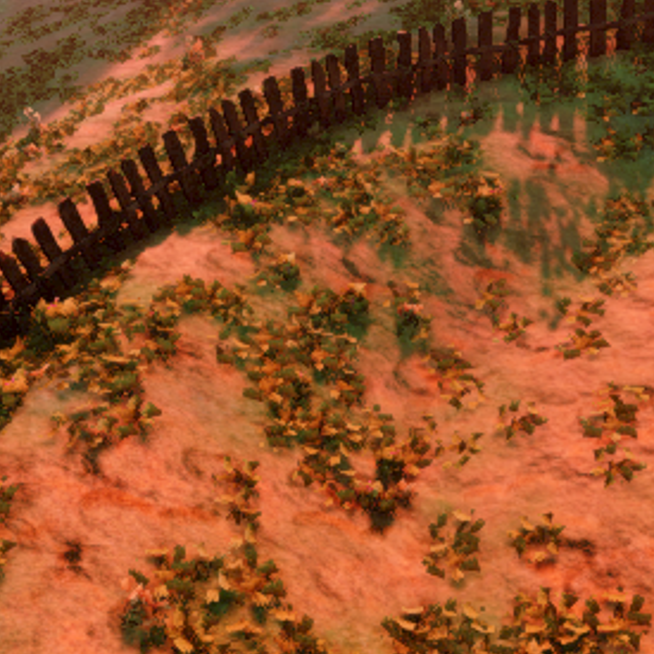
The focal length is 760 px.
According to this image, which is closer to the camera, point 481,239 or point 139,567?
point 139,567

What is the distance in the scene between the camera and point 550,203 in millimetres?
14949

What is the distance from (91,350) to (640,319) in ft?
28.0

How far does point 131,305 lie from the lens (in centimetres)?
1164

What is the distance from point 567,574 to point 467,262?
6.48m

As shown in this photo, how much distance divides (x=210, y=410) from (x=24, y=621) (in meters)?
3.87

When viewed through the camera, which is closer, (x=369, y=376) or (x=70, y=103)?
(x=369, y=376)

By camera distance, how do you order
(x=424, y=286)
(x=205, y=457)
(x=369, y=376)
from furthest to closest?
(x=424, y=286), (x=369, y=376), (x=205, y=457)

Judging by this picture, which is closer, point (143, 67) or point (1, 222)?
point (1, 222)

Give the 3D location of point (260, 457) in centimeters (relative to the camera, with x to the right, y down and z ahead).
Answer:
(-90, 184, 1029)

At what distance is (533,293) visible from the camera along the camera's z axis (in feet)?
44.4

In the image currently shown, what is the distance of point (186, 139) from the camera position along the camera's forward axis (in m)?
16.6

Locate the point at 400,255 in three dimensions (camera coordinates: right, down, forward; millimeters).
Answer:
(1338, -1158, 13913)

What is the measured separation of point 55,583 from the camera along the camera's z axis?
25.7ft

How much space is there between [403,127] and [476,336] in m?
5.30

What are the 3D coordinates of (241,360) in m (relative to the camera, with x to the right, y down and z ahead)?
(-1.26, 0.58, 11.52)

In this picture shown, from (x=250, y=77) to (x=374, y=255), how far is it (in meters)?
7.10

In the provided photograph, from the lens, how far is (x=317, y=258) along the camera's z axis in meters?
13.6

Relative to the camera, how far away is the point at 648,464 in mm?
9987

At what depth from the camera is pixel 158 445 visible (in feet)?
31.8

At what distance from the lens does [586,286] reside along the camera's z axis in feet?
44.3

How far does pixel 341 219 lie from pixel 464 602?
7505mm

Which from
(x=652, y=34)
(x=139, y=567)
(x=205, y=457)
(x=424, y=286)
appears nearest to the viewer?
(x=139, y=567)
